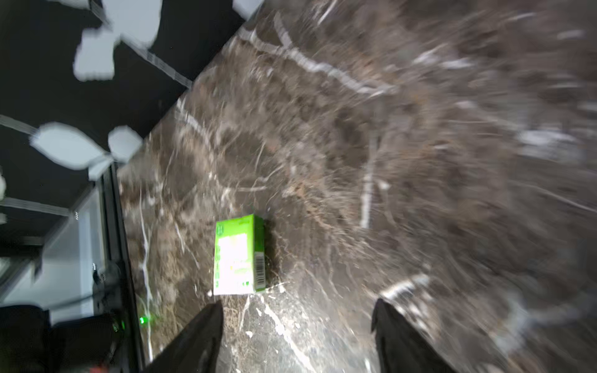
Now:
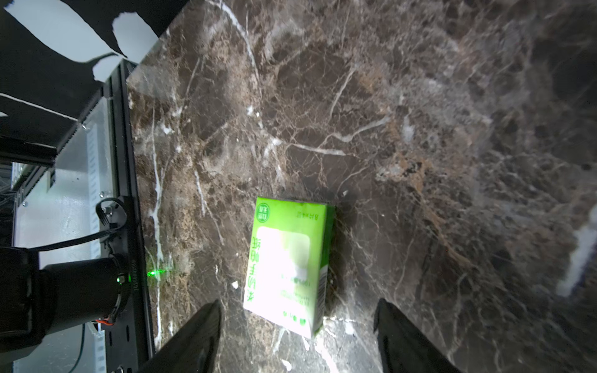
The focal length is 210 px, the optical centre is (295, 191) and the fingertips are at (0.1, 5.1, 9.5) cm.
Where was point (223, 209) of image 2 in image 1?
[197, 243]
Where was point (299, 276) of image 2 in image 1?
[243, 258]
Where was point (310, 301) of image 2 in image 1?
[250, 270]
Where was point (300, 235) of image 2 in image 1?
[241, 234]
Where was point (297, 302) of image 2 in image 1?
[243, 273]
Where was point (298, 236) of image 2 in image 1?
[240, 235]
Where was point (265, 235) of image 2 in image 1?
[222, 242]
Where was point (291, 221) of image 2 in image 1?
[236, 228]
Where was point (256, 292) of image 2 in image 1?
[220, 280]
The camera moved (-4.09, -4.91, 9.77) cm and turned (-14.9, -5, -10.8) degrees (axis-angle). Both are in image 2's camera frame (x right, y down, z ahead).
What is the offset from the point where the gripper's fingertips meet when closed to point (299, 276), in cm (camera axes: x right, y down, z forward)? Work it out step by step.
Match in image 1: (243, 258)
Lens distortion: small
Without the rotation = (243, 258) rotated by (14.9, 5, 10.8) degrees = (258, 192)
Disparity in y = 192 - 276 = -84 px
Pixels from centre = 192 - 191 = 1 px
Depth = (focal length * move down - pixels from centre * move ahead) / disparity = (210 * (-4.91) - 1 * 9.77) / (-84) = (-1031.1 - 9.77) / (-84) = -1040.87 / (-84) = 12.4 cm
Right of the camera ~ 0.2 cm
Down from the camera ~ 4.7 cm
Offset = (right, down, depth) - fingertips = (0.2, 4.7, 12.4) - (0.1, 5.1, 9.5) = (0.1, -0.4, 2.9) cm
If I closed now, would that point be between the fingertips? no
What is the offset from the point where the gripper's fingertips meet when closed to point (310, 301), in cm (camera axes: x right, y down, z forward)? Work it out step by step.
Match in image 1: (250, 270)
Lens distortion: small
Without the rotation = (250, 270) rotated by (14.9, 5, 10.8) degrees = (263, 204)
Disparity in y = 204 - 301 = -97 px
Pixels from centre = 204 - 191 = 13 px
Depth = (focal length * move down - pixels from centre * move ahead) / disparity = (210 * (-4.91) - 13 * 9.77) / (-97) = (-1031.1 - 127.01) / (-97) = -1158.11 / (-97) = 11.9 cm
Right of the camera ~ 0.9 cm
Down from the camera ~ 5.8 cm
Offset = (right, down, depth) - fingertips = (0.9, 5.8, 11.9) - (0.1, 5.1, 9.5) = (0.8, 0.7, 2.4) cm
If I closed now, would that point be between the fingertips? no
